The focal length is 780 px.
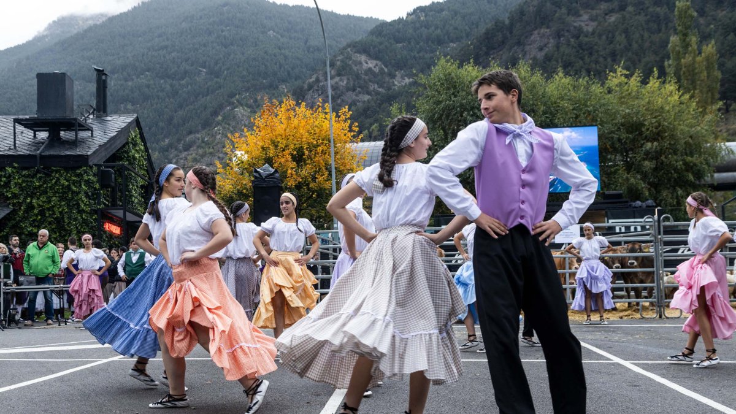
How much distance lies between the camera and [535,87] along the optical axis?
41.4 metres

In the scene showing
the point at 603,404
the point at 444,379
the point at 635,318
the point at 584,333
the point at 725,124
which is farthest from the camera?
the point at 725,124

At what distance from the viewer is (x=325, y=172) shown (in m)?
44.0

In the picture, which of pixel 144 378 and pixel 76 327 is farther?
pixel 76 327

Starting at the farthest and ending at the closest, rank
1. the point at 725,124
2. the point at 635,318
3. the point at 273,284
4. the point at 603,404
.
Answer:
the point at 725,124
the point at 635,318
the point at 273,284
the point at 603,404

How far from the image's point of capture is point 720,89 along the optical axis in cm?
7319

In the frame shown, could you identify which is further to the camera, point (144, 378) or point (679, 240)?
point (679, 240)

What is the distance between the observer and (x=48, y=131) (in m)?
29.6

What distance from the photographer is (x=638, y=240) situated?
19266 mm

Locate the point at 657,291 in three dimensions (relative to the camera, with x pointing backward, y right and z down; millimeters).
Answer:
(-15586, 5776, 1675)

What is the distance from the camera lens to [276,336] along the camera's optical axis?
370 inches

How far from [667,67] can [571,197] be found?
56.6 meters

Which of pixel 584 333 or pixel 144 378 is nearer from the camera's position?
pixel 144 378

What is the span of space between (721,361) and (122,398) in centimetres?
622

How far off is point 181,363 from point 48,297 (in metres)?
13.0

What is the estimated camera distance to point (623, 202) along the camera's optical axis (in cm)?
2983

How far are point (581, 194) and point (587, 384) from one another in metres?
2.99

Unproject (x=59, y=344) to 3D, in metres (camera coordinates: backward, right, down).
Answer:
(-11.39, -4.50, 2.00)

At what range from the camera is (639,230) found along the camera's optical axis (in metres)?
23.7

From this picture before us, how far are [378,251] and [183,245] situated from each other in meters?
1.68

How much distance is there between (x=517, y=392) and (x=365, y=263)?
1368 mm

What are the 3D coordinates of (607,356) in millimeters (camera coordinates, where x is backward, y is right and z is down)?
(-8961, 2745, 1708)

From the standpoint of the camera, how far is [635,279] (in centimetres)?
1700
